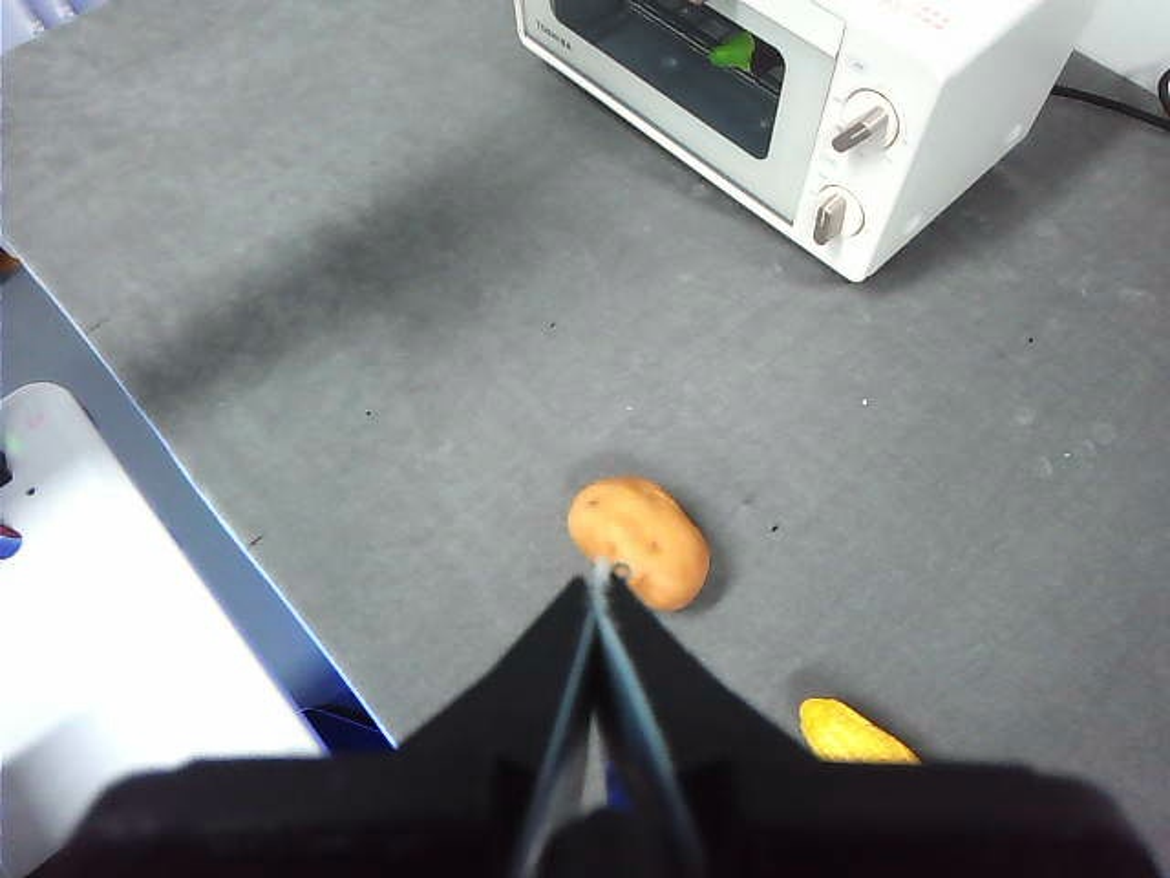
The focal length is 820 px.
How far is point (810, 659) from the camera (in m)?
0.49
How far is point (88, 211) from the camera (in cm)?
64.6
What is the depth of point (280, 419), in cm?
56.0
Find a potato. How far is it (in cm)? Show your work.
Location: (627, 522)
Edge pixels: (583, 490), (703, 584)
Size in pixels = √((703 − 583)² + (584 − 490)²) = 152 px
Real size ≈ 8.8 cm
Distance = focal length × real size / size in pixels = 820 × 8.8 / 152 = 47.5 cm
